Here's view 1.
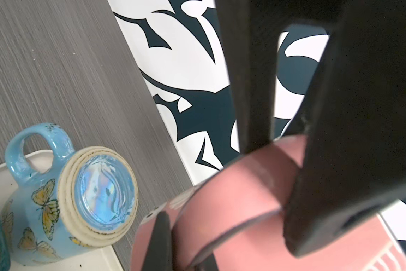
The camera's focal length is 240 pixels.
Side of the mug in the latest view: left.
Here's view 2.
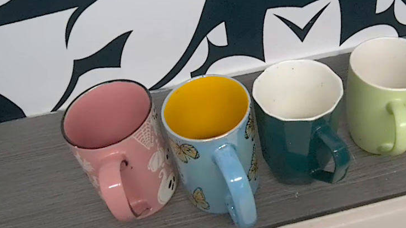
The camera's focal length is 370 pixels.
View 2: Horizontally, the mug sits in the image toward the right.
